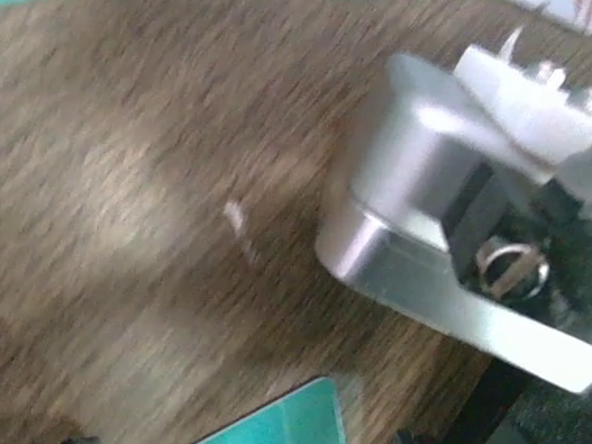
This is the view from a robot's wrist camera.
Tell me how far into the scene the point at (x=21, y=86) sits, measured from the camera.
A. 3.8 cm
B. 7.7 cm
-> B
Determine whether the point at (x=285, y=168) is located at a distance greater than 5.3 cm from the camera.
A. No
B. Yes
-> B
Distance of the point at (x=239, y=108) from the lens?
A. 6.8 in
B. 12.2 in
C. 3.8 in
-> C
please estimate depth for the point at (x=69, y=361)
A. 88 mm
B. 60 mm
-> A
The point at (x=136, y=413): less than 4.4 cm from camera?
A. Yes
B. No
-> B
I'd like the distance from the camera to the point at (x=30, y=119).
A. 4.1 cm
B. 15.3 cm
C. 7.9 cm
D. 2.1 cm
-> C
